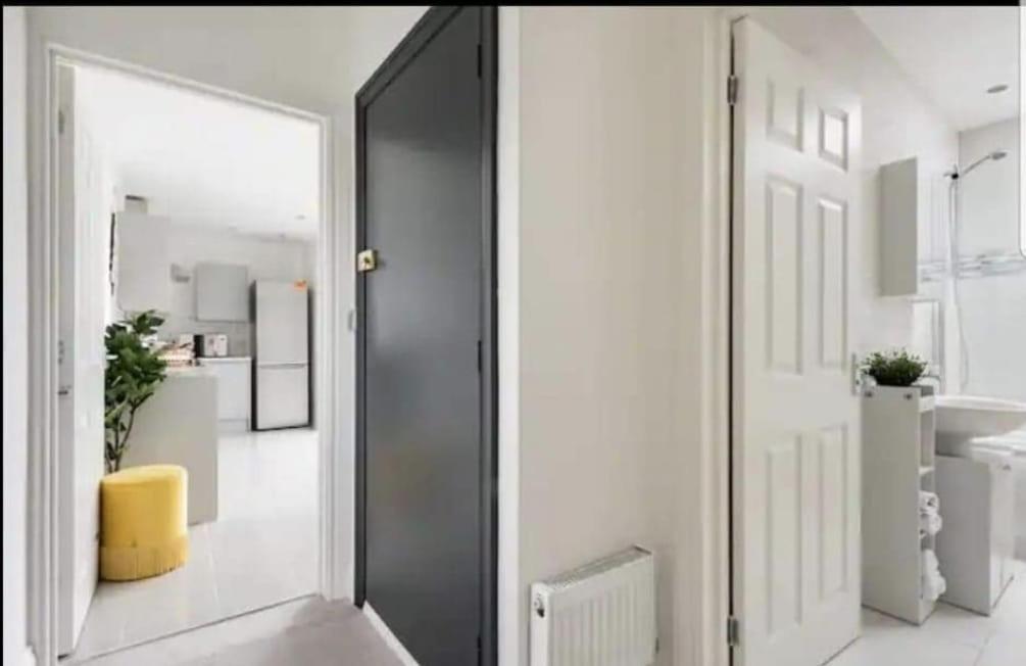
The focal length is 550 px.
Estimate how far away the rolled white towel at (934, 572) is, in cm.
220.9
